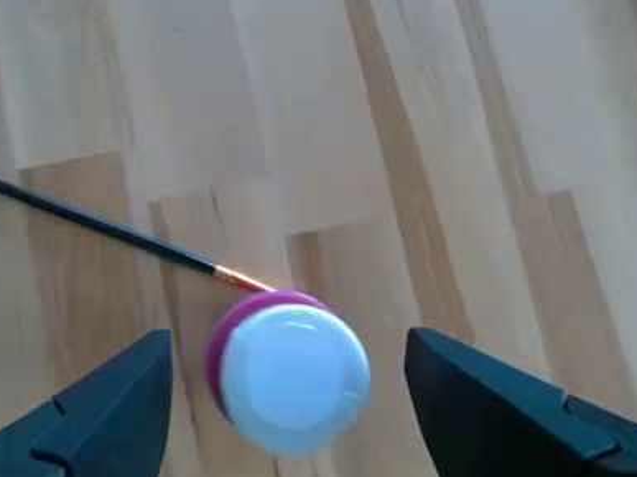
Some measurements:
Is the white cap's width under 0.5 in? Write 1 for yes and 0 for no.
0

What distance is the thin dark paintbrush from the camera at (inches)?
7.5

